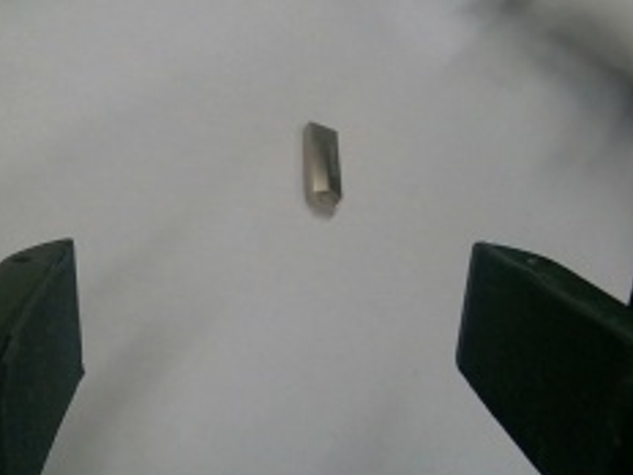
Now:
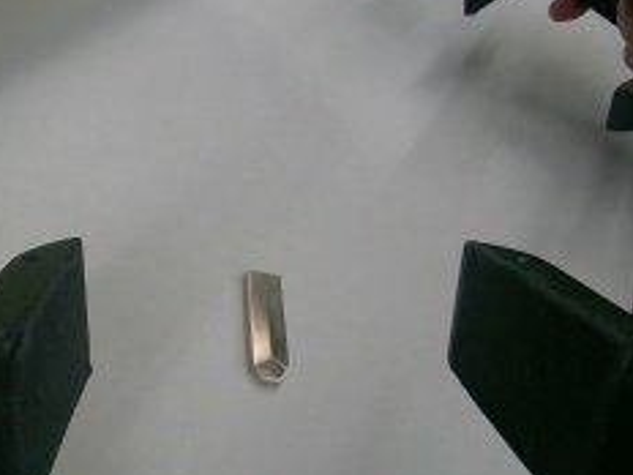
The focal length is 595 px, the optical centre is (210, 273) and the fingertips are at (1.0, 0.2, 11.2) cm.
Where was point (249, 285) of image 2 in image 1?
[309, 136]
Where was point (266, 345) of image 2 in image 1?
[323, 182]
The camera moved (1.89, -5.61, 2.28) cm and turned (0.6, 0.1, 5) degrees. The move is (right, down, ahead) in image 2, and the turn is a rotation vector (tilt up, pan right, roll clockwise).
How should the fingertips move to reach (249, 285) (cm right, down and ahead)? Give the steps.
Match in image 1: (309, 136)
Lens distortion: small
Without the rotation = (309, 136) rotated by (-0.6, -0.1, -5) degrees = (296, 135)
Parallax in y = 135 - 285 = -150 px
Pixels from centre = 135 - 273 = -138 px
Depth = (focal length * move down - pixels from centre * move ahead) / parallax = (595 * (-5.61) - (-138) * 2.28) / (-150) = (-3337.95 - (-314.64)) / (-150) = -3023.31 / (-150) = 20.2 cm
Right of the camera = (x - centre x) * depth / focal length = (249 - 210) * 20.2 / 595 = 1.3 cm
Down from the camera = (y - centre y) * depth / focal length = (285 - 273) * 20.2 / 595 = 0.4 cm
From the fingertips = (right, down, depth) - fingertips = (1.3, 0.4, 20.2) - (1.0, 0.2, 11.2) = (0.3, 0.2, 9.0) cm
Is that point where the fingertips would close? no
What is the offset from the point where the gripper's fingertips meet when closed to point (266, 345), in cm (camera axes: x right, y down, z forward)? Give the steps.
Match in image 1: (323, 182)
Lens distortion: small
Without the rotation = (323, 182) rotated by (-0.6, -0.1, -5) degrees = (314, 179)
Parallax in y = 179 - 345 = -166 px
Pixels from centre = 179 - 273 = -94 px
Depth = (focal length * move down - pixels from centre * move ahead) / parallax = (595 * (-5.61) - (-94) * 2.28) / (-166) = (-3337.95 - (-214.32)) / (-166) = -3123.63 / (-166) = 18.8 cm
Right of the camera = (x - centre x) * depth / focal length = (266 - 210) * 18.8 / 595 = 1.8 cm
Down from the camera = (y - centre y) * depth / focal length = (345 - 273) * 18.8 / 595 = 2.3 cm
From the fingertips = (right, down, depth) - fingertips = (1.8, 2.3, 18.8) - (1.0, 0.2, 11.2) = (0.8, 2.1, 7.6) cm
Is that point where the fingertips would close? no
